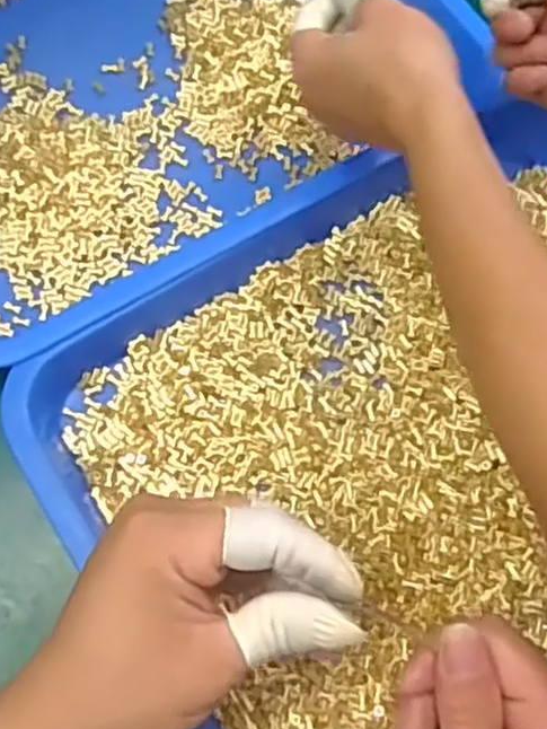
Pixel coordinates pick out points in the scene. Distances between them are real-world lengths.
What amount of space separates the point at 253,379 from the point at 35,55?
25.8 centimetres

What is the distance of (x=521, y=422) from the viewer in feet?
1.021

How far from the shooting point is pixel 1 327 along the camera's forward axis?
1.470 ft

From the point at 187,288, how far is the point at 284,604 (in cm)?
20.8

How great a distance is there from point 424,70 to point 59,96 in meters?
0.247

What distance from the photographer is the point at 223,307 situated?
45.9 cm

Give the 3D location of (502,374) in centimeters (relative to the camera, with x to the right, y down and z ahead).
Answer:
(9.1, 0.3, 31.8)

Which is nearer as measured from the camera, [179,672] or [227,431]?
[179,672]

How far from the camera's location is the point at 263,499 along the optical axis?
0.429 meters

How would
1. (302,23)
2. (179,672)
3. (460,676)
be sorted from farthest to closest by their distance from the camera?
1. (302,23)
2. (460,676)
3. (179,672)

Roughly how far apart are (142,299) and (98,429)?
75mm

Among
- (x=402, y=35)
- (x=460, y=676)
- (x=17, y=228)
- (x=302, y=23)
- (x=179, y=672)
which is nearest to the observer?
(x=179, y=672)

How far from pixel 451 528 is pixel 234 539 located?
0.182 meters

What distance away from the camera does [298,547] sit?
0.954ft

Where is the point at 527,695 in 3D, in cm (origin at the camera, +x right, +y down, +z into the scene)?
(9.7, 12.6, 31.2)

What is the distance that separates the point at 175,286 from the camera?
0.445m

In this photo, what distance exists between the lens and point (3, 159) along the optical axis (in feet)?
1.557

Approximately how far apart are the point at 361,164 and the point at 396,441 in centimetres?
16.4

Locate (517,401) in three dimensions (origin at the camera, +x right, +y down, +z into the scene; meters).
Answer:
(0.096, 0.014, 0.313)

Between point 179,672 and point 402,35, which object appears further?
point 402,35

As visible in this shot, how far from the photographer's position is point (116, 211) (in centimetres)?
47.1

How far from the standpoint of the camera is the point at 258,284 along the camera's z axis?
462 mm

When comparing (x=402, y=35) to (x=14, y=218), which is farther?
(x=14, y=218)
